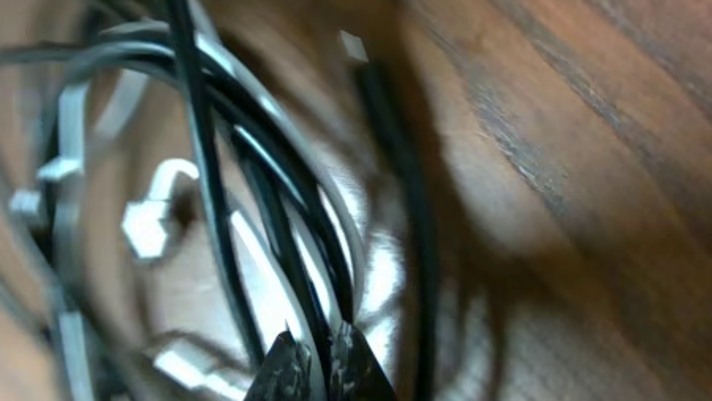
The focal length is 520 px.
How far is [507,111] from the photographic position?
103 millimetres

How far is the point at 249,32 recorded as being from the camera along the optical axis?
0.128 meters

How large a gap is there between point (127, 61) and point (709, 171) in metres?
0.133

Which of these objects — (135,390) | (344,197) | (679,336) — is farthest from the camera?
(135,390)

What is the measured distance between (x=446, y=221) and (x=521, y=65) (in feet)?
0.112

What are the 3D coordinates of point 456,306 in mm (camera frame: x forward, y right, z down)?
(113, 21, 23)

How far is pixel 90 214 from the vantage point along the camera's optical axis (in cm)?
16.6

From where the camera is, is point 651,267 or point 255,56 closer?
point 651,267

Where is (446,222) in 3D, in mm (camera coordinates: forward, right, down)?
(112, 19, 5)

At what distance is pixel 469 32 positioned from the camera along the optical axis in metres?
0.105

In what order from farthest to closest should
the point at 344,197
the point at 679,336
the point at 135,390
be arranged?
the point at 135,390, the point at 344,197, the point at 679,336

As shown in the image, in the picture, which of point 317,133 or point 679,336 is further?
point 317,133

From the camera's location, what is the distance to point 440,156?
11.0 cm

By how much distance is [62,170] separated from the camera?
0.532 ft

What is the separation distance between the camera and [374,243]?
4.73 inches

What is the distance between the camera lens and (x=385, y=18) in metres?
0.112

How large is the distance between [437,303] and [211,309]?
6.7 cm

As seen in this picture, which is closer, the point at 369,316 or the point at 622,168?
the point at 622,168

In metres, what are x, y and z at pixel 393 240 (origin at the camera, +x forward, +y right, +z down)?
(0.118, 0.008, 0.009)

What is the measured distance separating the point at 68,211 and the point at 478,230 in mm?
138

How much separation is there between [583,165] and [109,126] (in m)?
0.133

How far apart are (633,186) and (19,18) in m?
0.195

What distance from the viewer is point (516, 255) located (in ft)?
0.348
